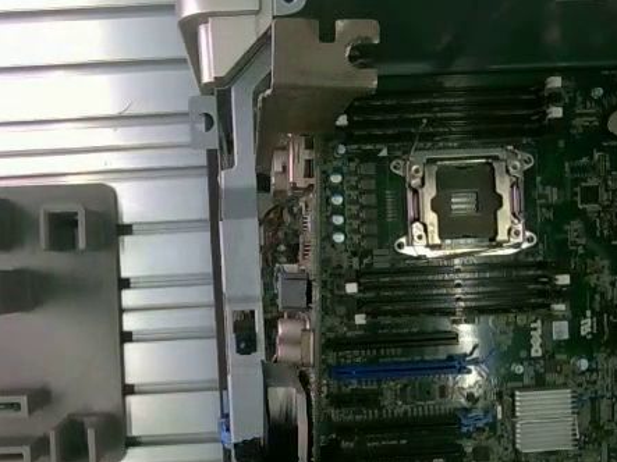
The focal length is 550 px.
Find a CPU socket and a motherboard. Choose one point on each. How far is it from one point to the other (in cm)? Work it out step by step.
CPU socket: pixel (465, 191), depth: about 38.5 cm
Motherboard: pixel (483, 217), depth: about 38.6 cm
Gap across the image: about 2.3 cm
Depth gap = 38.6 - 38.5 = 0.1 cm
Straight-line distance = sqrt(gap across the image^2 + depth gap^2) = sqrt(2.3^2 + 0.1^2) = 2.3 cm
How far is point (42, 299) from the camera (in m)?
0.403
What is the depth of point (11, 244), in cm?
39.9
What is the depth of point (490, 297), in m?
0.390
